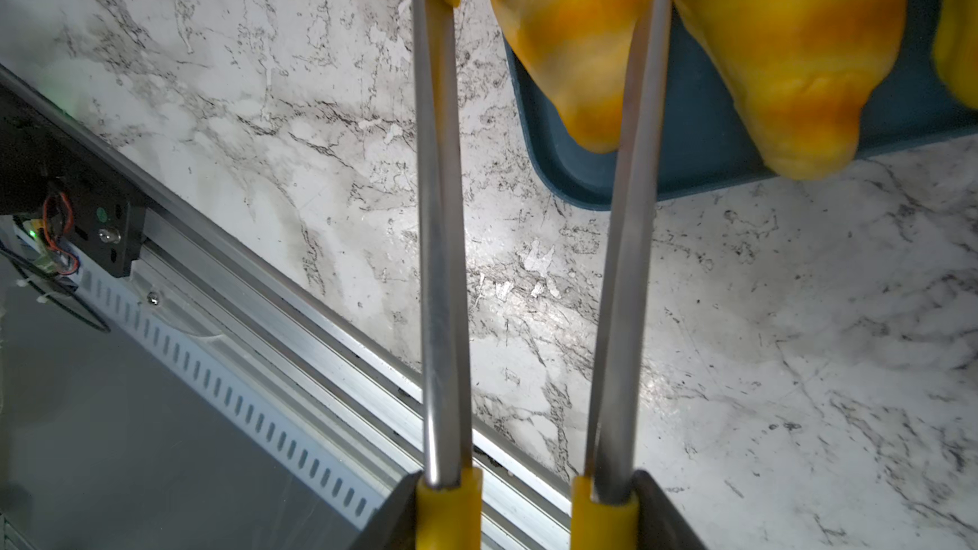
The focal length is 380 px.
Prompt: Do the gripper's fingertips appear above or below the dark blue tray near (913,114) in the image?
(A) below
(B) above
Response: A

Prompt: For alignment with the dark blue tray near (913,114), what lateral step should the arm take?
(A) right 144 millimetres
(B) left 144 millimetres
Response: A

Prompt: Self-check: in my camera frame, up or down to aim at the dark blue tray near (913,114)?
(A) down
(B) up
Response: B

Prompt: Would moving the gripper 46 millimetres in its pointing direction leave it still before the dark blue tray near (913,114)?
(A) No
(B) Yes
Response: B

